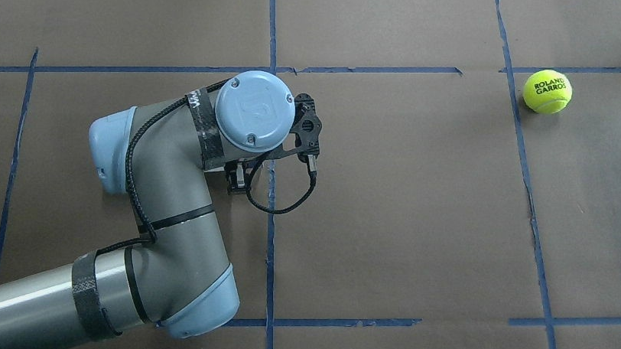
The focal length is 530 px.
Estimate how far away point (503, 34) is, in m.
0.929
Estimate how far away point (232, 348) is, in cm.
74.0
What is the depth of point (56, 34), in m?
0.917
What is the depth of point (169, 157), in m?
0.497
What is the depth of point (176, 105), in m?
0.511
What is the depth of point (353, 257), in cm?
79.0
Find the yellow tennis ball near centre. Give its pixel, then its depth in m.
(544, 91), 0.823 m
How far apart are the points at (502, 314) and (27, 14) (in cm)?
90.4
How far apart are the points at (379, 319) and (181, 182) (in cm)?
41.1
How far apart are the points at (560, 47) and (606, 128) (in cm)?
15.5
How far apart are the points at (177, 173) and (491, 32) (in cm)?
66.4
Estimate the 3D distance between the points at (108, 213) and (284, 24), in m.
0.425
